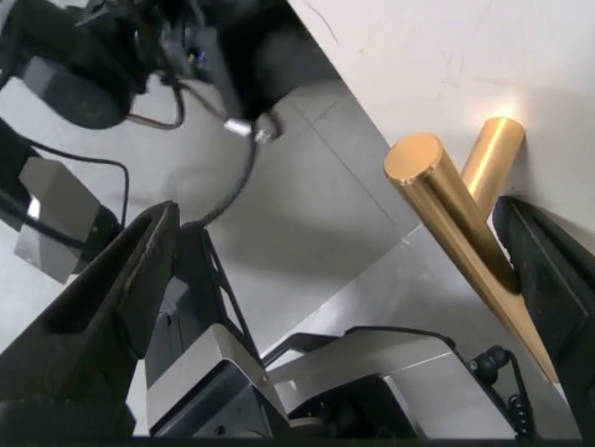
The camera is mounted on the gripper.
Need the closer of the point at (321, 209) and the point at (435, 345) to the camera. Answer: The point at (435, 345).
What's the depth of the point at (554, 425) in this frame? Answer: Somewhere near 60cm.
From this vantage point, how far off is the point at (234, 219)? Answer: Maybe 75cm.
